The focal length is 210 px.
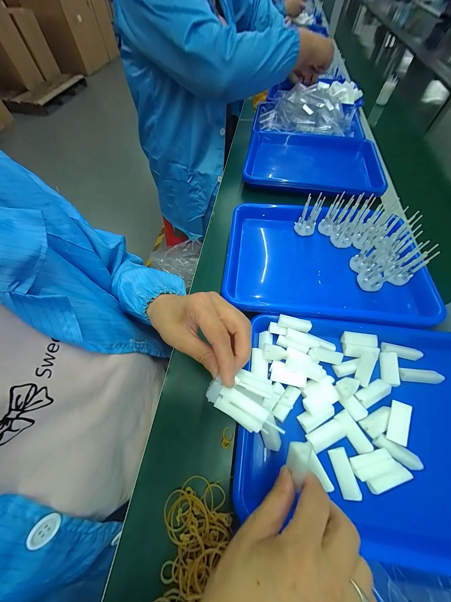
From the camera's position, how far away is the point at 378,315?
30.2 centimetres

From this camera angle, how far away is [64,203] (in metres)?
0.257

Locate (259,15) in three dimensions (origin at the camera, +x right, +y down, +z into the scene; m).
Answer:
(0.131, -1.074, 0.822)

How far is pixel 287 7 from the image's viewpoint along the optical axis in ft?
4.632

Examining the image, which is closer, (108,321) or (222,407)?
(222,407)

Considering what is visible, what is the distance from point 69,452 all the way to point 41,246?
173mm

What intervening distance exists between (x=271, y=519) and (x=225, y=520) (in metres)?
0.091

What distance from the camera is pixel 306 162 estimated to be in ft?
2.097

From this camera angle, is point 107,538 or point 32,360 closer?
point 32,360

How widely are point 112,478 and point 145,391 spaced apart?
0.090m

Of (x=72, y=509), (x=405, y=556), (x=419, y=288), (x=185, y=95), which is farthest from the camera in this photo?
(x=185, y=95)

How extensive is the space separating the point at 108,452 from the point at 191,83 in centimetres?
87.4

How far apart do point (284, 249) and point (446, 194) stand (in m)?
1.531

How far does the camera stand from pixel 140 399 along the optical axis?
26.0 centimetres

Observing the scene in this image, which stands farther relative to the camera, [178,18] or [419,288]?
[178,18]

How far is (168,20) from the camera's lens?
0.520 metres

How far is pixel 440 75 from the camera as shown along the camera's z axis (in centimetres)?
152.8

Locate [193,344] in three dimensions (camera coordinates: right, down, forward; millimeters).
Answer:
(-32, 44, 203)

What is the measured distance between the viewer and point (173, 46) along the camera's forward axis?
54.6 centimetres

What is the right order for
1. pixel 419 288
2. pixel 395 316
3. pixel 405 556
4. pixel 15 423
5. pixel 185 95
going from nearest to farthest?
pixel 15 423
pixel 405 556
pixel 395 316
pixel 419 288
pixel 185 95

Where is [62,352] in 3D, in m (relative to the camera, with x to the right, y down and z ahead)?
(-0.144, 0.047, 0.180)

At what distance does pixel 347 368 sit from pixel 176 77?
85.3 centimetres

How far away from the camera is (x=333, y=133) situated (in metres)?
0.638
